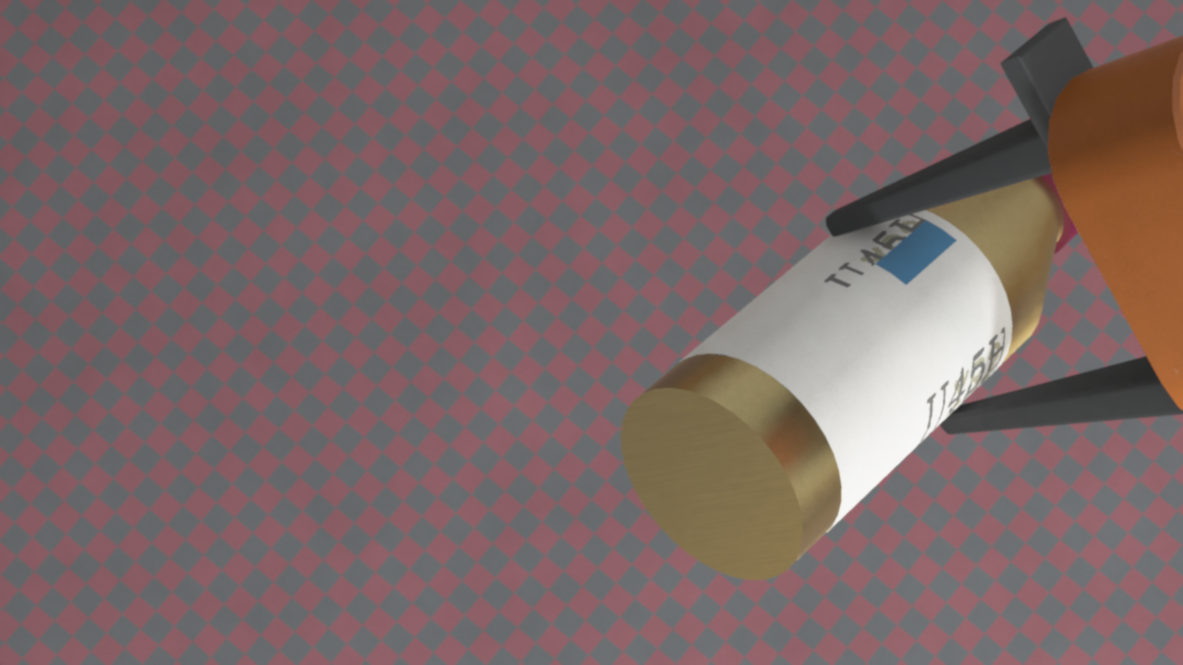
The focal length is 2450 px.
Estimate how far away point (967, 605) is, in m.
0.899
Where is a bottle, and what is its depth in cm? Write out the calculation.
Pixel: (838, 375)
Edge pixels: (785, 273), (931, 431)
Size in pixels = √((931 - 785)² + (431 - 273)²) = 215 px
Real size ≈ 5.0 cm
Depth = focal length · real size / size in pixels = 2450 · 5.0 / 215 = 57.0 cm
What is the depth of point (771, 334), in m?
0.552
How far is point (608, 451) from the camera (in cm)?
91.1
